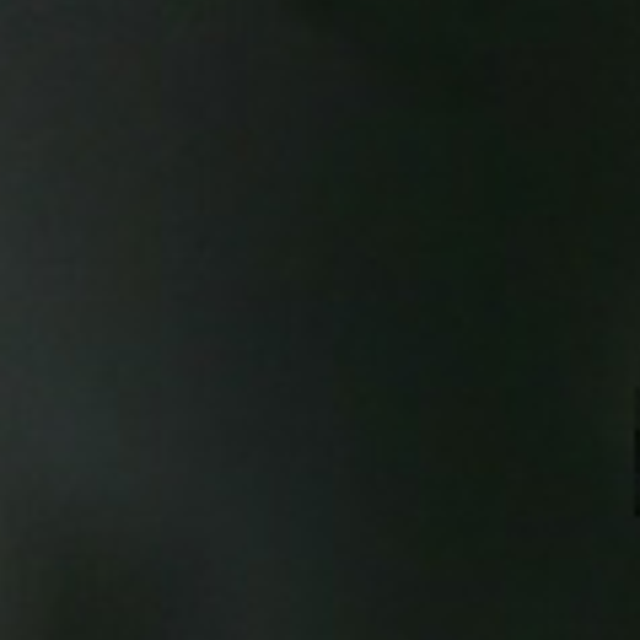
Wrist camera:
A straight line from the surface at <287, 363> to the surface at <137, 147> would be 4.3 centimeters long.
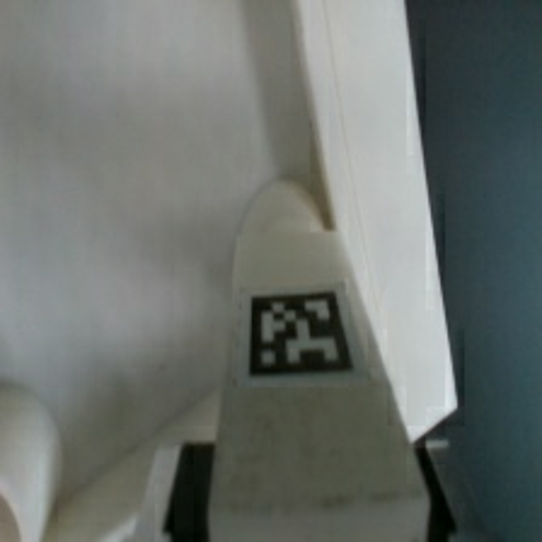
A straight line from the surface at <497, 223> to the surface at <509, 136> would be 1.9 centimeters long.
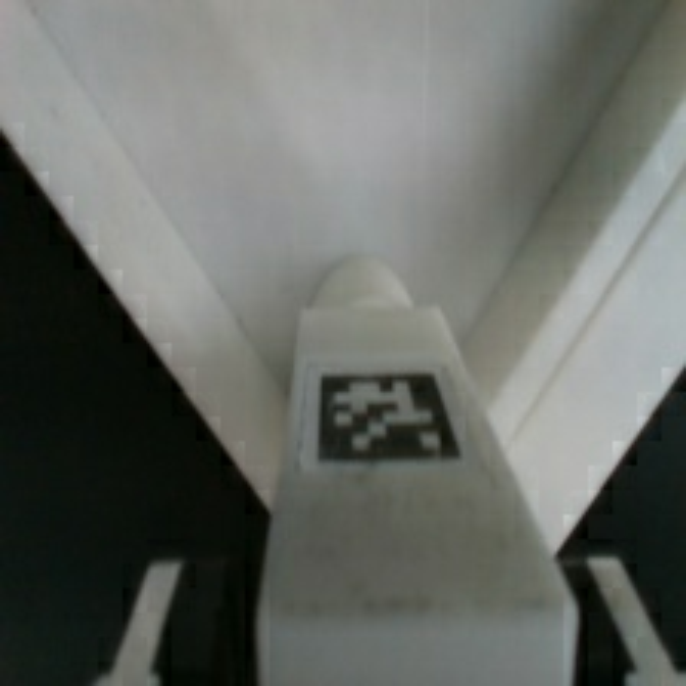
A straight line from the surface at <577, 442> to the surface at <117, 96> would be 12.3 centimeters long.
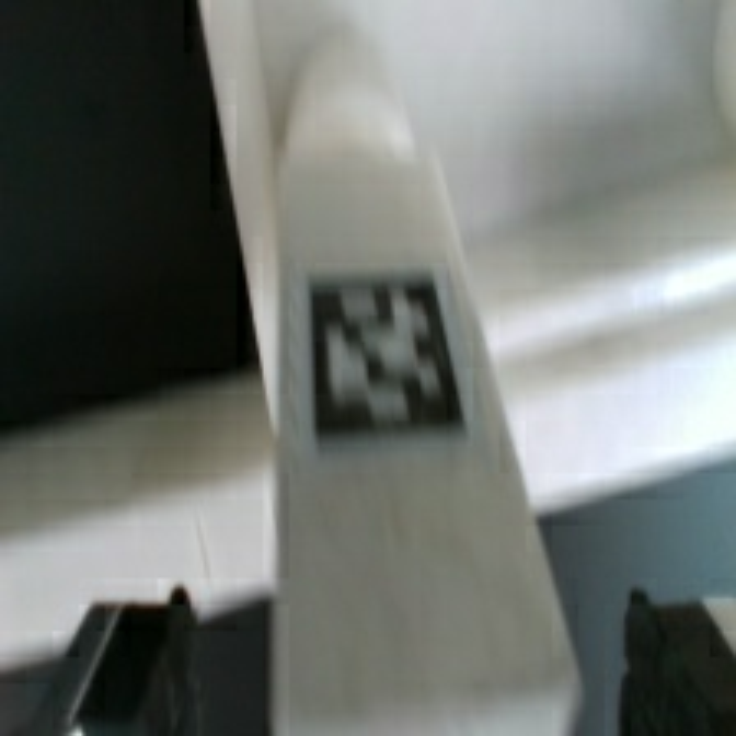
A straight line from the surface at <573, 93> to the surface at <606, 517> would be 8.0 centimeters long.
